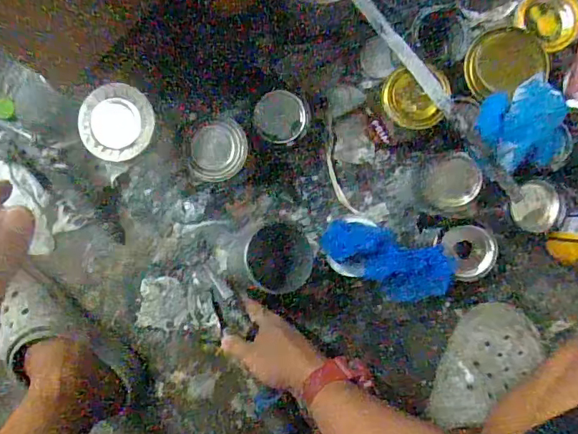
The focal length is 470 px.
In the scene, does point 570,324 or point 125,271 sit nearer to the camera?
point 570,324

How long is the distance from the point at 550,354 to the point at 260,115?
1.557ft

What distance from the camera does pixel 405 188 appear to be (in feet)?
2.097

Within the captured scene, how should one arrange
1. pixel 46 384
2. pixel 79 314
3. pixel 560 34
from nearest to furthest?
pixel 46 384
pixel 560 34
pixel 79 314

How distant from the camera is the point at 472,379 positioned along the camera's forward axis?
596mm

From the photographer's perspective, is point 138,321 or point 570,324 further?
point 138,321

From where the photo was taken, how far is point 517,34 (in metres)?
0.535

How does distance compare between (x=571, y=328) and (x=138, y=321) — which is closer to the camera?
(x=571, y=328)

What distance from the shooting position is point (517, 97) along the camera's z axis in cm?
52.9

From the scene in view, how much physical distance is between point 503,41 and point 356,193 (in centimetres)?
24.7

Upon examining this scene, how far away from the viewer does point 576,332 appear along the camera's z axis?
1.881 ft

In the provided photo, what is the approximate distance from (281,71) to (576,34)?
0.354 metres

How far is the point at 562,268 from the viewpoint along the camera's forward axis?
583 millimetres

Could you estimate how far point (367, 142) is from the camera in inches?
25.21

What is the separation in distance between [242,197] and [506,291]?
1.206ft

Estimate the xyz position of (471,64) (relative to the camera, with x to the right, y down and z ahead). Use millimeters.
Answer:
(210, -176, 552)

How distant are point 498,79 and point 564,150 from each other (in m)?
0.115

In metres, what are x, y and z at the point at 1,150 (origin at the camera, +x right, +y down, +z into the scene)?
(-0.382, -0.088, 0.609)

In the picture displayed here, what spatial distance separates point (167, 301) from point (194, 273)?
0.054 meters

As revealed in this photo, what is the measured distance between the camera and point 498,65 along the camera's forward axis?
0.543 metres

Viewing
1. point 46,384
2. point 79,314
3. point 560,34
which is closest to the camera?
point 46,384

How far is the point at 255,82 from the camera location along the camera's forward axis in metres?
0.645

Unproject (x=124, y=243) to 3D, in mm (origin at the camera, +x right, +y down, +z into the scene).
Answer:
(-233, 38, 657)
